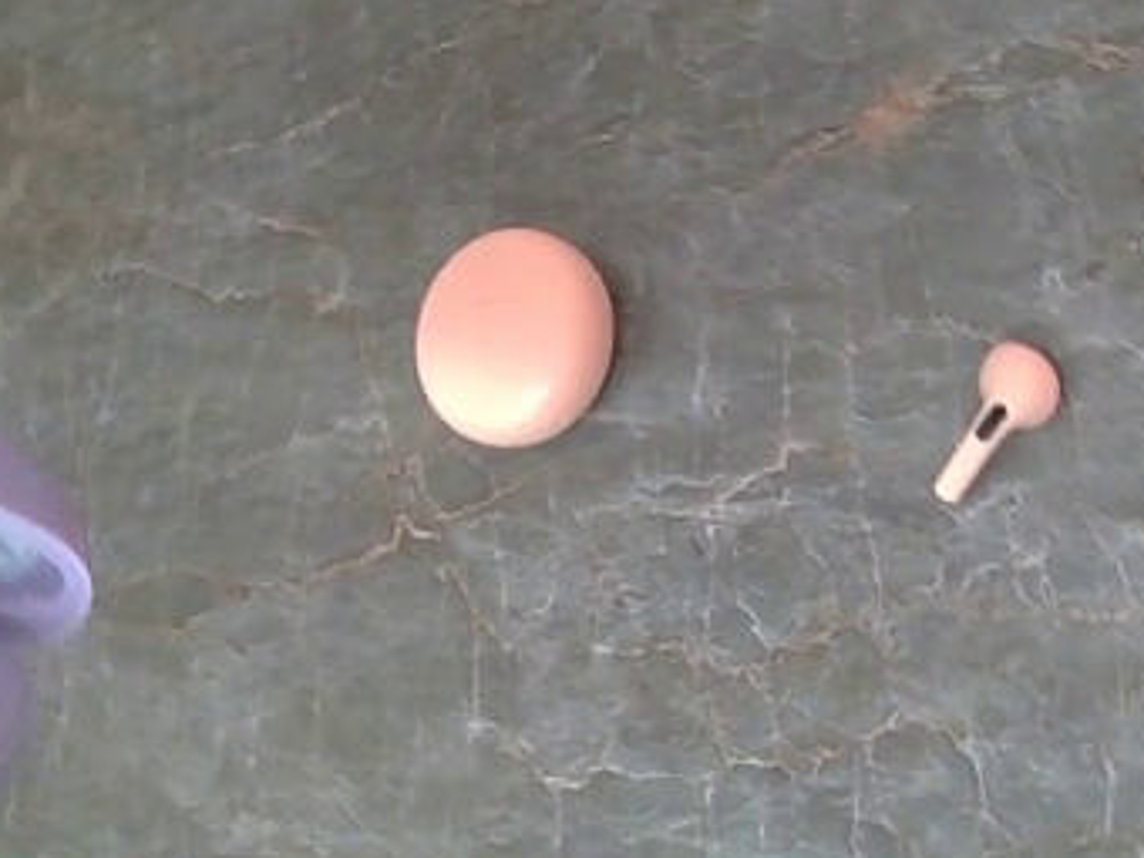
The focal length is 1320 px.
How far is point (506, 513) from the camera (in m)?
0.309
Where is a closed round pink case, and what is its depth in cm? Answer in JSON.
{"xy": [516, 334], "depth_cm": 28.8}
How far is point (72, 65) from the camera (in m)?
0.415
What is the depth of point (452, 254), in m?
0.327
